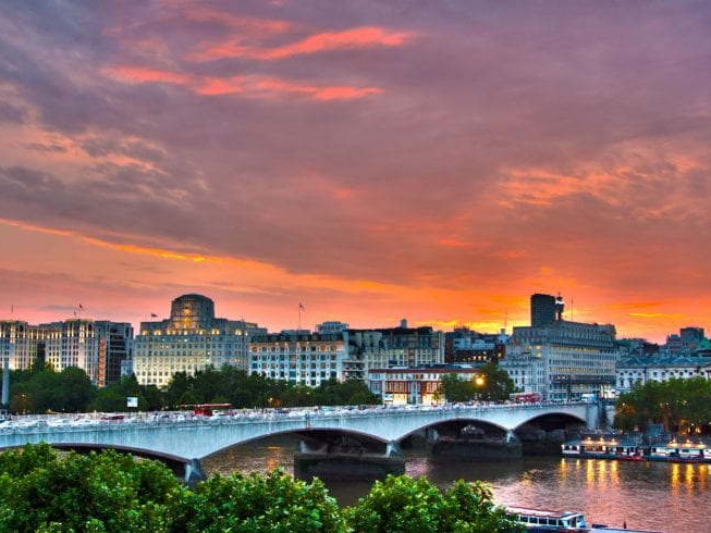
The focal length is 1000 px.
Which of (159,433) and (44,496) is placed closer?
(44,496)

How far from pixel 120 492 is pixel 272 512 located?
641cm

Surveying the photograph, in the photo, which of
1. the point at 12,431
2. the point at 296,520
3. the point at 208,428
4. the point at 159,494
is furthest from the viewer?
the point at 208,428

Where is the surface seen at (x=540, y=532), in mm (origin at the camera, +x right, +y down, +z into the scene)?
(11706, 16836, 63249)

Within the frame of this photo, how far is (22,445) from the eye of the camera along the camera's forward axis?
6290 cm

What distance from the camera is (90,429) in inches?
2645

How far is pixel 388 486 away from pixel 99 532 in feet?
32.0

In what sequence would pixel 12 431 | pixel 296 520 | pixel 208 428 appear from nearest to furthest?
pixel 296 520 → pixel 12 431 → pixel 208 428

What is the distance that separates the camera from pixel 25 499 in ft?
114

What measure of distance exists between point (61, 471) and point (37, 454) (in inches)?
378

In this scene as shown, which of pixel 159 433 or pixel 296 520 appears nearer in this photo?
pixel 296 520

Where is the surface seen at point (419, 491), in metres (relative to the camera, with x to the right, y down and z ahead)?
(2.23, 7.81, 34.74)

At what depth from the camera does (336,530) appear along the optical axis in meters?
31.4

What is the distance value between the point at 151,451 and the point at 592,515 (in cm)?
3333

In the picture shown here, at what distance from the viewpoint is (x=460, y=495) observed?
34.9m

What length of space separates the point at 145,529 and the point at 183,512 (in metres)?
1.36

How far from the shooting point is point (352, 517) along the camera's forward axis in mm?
34031

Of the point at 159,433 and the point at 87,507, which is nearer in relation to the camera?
the point at 87,507

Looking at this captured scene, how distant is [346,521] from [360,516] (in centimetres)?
56

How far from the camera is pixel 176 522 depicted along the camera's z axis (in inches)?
1316

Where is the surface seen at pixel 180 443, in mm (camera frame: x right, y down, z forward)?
(-13083, 13207, 74723)

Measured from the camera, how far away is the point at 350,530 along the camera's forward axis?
3161cm

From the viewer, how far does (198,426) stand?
76.8 metres
